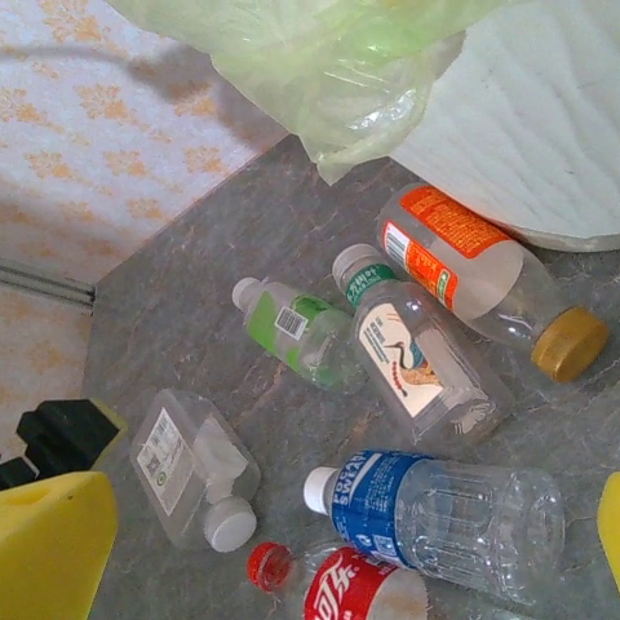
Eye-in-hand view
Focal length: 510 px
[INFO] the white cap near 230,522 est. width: 43 mm
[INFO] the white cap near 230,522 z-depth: 415 mm
